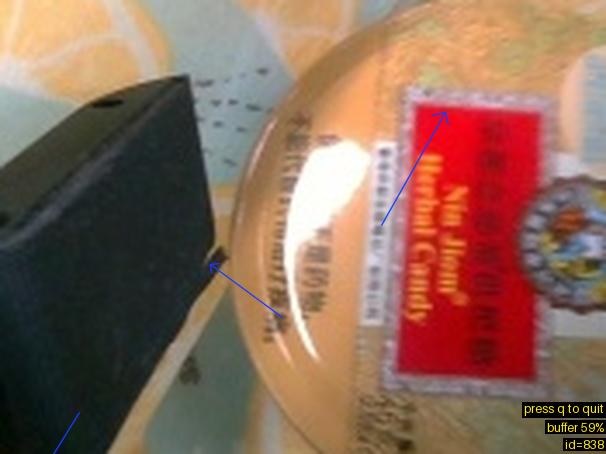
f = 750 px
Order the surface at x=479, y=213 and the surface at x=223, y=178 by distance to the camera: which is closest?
The surface at x=479, y=213.
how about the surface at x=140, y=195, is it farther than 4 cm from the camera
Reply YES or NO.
YES.
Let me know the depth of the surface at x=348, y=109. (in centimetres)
About 10.3 cm.
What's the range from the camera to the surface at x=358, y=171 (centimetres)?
About 10.1 cm.
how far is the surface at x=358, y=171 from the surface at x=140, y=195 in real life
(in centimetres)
About 2.9 cm.
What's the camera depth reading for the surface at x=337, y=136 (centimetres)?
About 10.2 cm.
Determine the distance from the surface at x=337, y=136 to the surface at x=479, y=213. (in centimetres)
About 2.2 cm.
